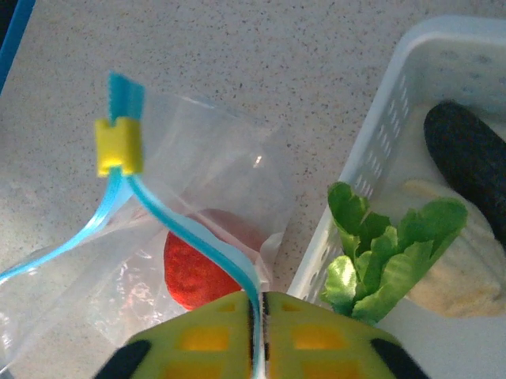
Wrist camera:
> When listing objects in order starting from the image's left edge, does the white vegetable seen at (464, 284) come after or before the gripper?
after
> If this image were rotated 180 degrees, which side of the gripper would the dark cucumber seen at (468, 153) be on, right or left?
left
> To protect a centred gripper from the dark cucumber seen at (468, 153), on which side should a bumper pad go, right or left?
right
